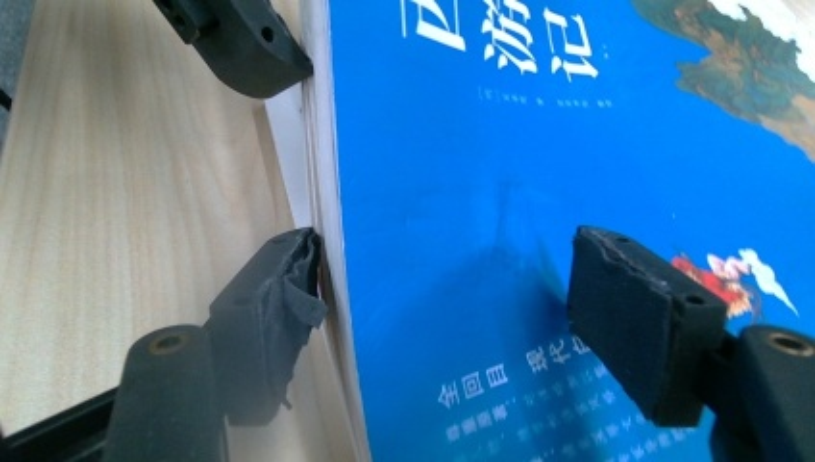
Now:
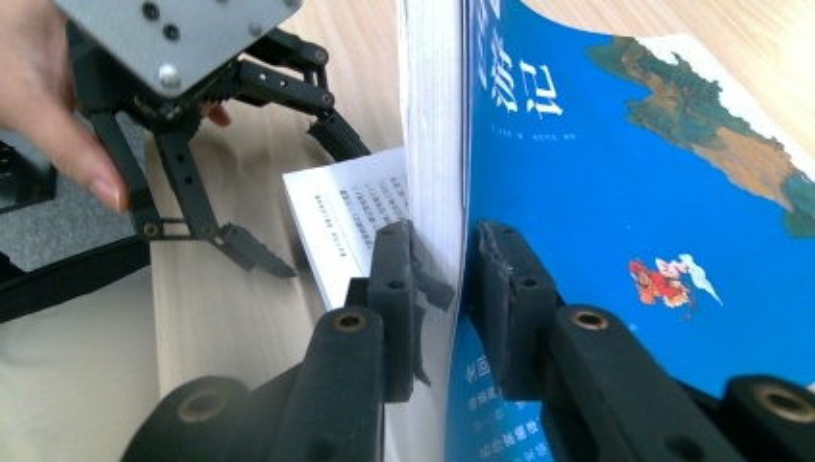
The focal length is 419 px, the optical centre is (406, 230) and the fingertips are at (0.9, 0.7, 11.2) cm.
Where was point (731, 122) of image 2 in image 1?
[810, 89]
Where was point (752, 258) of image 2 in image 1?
out of view
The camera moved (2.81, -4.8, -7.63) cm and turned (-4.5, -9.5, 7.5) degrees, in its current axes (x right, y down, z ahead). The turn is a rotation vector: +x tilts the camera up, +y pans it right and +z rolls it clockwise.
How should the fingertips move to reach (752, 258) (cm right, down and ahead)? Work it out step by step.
Match in image 1: out of view, so can't triangulate
Depth ≈ 21.4 cm
Right of the camera = (x − centre x) × depth / focal length = (752 − 406) × 21.4 / 419 = 17.7 cm
Down from the camera = (y − centre y) × depth / focal length = (258 − 230) × 21.4 / 419 = 1.4 cm
Offset = (right, down, depth) − fingertips = (17.7, 1.4, 21.4) − (0.9, 0.7, 11.2) = (16.8, 0.7, 10.2) cm
Would the fingertips close on that exact spot? no
